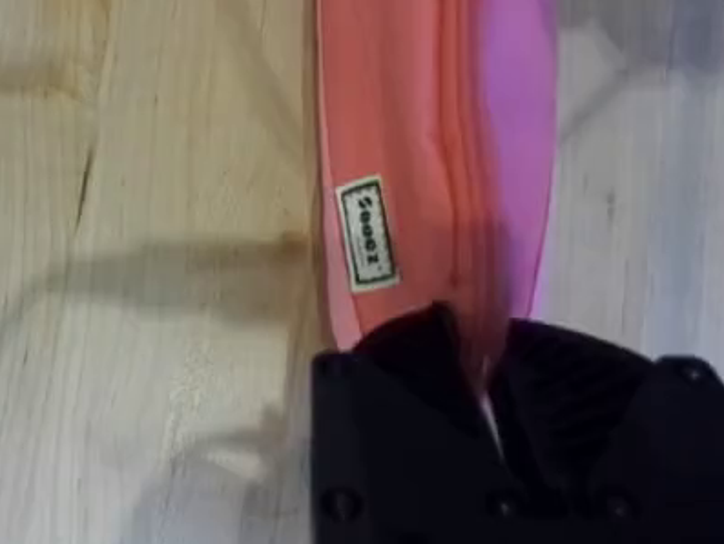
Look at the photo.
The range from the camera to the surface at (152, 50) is 264 mm.
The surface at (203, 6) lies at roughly 269 mm from the camera.
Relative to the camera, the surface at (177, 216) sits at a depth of 257 mm.
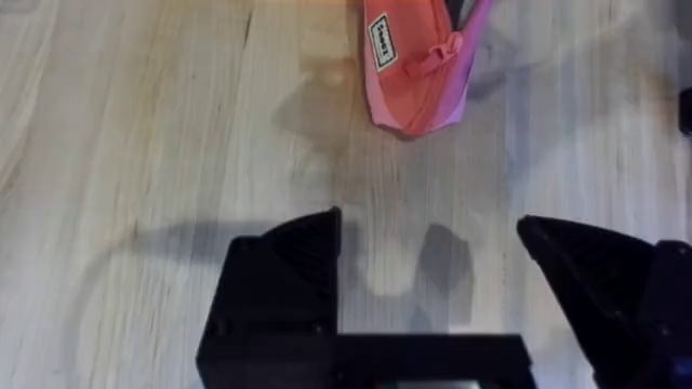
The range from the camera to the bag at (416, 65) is 268 mm.
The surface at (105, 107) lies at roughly 288 mm from the camera.
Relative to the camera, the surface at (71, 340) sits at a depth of 258 mm.
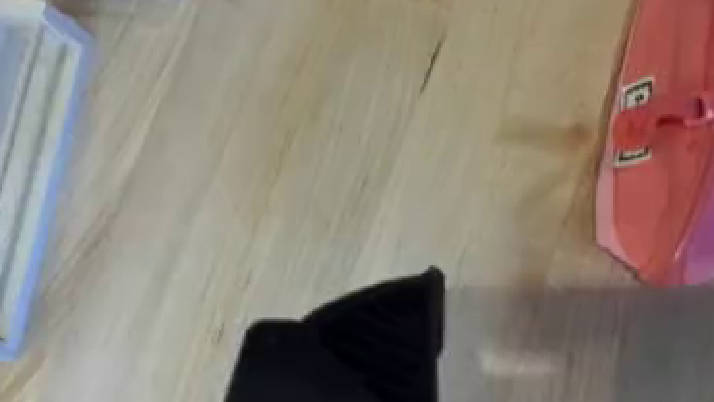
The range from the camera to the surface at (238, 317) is 363 mm.
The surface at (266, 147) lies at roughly 383 mm from the camera.
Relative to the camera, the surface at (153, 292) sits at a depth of 379 mm.
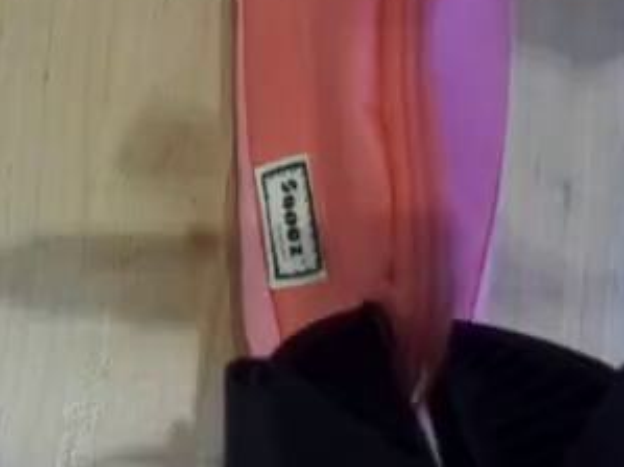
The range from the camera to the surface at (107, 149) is 261 mm.
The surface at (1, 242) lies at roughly 250 mm from the camera.
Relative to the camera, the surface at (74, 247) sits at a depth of 253 mm.
